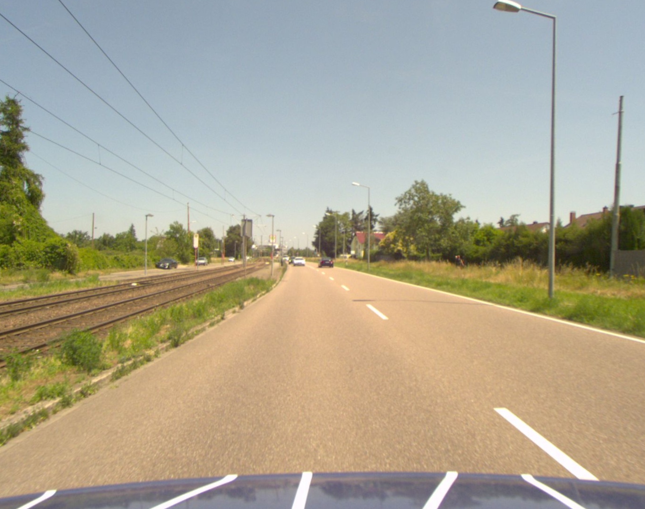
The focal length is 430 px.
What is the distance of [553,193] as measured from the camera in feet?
40.1

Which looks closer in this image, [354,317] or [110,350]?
[110,350]

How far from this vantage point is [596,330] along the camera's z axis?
9138mm

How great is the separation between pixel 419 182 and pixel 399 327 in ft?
142

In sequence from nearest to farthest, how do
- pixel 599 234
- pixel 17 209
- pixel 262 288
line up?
pixel 262 288 → pixel 599 234 → pixel 17 209

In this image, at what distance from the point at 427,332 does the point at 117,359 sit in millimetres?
5981

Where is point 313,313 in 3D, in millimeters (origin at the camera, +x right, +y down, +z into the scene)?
(-288, 1689, 12186)

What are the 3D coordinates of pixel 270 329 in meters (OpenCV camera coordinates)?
(-1.22, 1.72, 9.70)

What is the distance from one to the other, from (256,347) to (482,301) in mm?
9517

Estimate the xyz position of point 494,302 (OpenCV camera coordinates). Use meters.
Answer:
(5.48, 1.55, 13.91)

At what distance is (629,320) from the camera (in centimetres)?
917

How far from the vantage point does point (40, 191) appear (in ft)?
140

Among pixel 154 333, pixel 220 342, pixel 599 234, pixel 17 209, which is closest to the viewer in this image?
pixel 154 333

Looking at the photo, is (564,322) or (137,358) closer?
(137,358)

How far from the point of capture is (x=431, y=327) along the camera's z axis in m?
9.62

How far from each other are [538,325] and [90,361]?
913 centimetres

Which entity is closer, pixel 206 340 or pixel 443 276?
pixel 206 340

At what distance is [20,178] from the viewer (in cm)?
4088

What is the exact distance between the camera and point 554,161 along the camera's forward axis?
1220 centimetres

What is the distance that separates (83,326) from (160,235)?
51668 millimetres

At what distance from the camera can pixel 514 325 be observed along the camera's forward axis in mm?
9992

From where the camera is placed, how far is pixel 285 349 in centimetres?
755

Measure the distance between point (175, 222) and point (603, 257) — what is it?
62125mm
